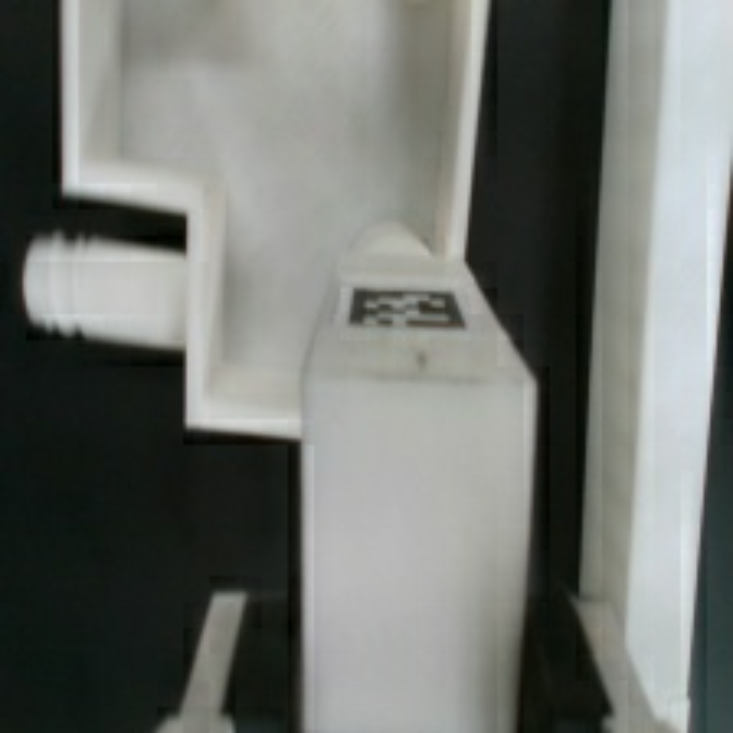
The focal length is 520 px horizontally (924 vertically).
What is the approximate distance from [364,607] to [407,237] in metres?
0.10

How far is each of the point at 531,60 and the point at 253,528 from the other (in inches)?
4.75

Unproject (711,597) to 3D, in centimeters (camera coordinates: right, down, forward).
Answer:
(11.8, 4.6, 17.9)

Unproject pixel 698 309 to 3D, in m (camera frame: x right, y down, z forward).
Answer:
(0.086, -0.008, 0.137)

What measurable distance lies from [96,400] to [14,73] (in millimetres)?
58

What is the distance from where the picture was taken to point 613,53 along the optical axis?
15.3 cm

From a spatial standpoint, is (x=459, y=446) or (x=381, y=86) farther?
(x=381, y=86)

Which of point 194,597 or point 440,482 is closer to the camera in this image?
point 440,482

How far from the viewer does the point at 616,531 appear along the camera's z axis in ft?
0.50

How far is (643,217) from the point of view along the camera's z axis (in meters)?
0.14

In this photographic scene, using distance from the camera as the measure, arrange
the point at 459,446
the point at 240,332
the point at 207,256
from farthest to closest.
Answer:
the point at 240,332 > the point at 207,256 > the point at 459,446

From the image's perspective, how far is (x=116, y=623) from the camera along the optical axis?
174 millimetres

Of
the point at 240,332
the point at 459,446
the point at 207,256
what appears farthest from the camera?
the point at 240,332

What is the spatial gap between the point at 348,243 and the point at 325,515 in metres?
0.10

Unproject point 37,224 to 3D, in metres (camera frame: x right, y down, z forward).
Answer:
(-0.101, -0.023, 0.156)

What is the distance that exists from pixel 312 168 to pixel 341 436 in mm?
97

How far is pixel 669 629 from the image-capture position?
148 millimetres

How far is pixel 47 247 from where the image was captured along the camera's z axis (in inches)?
6.00

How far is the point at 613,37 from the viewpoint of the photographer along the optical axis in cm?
15.3

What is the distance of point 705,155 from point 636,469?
49 millimetres

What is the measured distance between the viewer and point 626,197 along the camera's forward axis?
14.6cm

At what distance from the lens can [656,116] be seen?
13.3 centimetres

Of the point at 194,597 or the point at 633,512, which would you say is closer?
the point at 633,512
